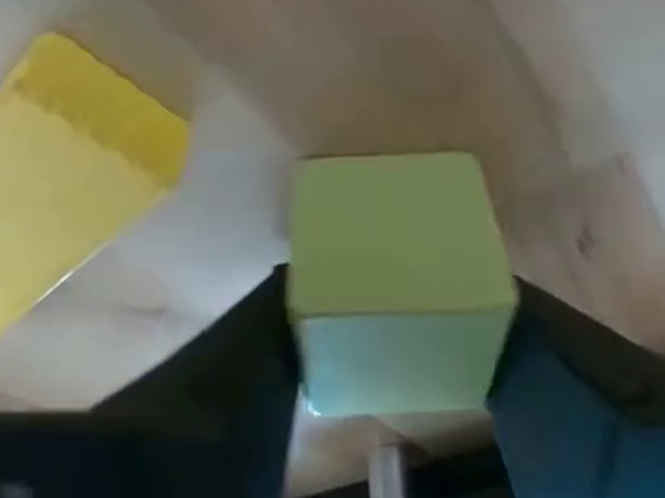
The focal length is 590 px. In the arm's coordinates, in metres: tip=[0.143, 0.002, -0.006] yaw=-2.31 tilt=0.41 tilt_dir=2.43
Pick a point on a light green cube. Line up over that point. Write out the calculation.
Light green cube: pixel (403, 301)
Where the gripper would land: (383, 293)
Offset right in the image: about 0.000 m
Offset up in the image: about 0.024 m
Image right, in the arm's axes = (cos(yaw), sin(yaw)) = (cos(-2.31), sin(-2.31)) = (-0.674, -0.739)
Image up, in the arm's axes = (-sin(yaw), cos(yaw)) = (0.739, -0.674)
Move = offset right * image right + offset up * image up = 0.000 * (-0.674, -0.739) + 0.024 * (0.739, -0.674) = (0.018, -0.016) m
Target = tip + move = (0.143, 0.002) + (0.018, -0.016) = (0.161, -0.014) m
Distance to move = sqrt(0.018^2 + (-0.016)^2) = 0.024 m
Lined up before moving (within 0.02 m)? 0.024 >= 0.02, so no
